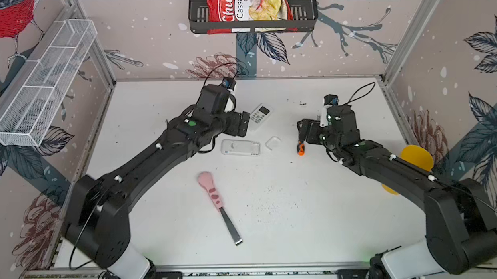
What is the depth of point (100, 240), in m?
0.432
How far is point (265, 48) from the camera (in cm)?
118.0
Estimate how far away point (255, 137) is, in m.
1.052
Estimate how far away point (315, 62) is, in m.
1.225
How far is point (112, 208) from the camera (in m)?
0.426
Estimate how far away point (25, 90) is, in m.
0.731
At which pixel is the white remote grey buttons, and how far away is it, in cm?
(229, 147), 100.6 cm
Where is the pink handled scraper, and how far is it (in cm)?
(205, 178), 93.0 cm
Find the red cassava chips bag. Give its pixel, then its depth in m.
(235, 2), 0.887 m
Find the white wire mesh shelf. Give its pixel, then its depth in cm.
(43, 80), 80.3 cm
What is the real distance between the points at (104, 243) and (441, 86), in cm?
103.4
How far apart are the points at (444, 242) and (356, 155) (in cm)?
22.3
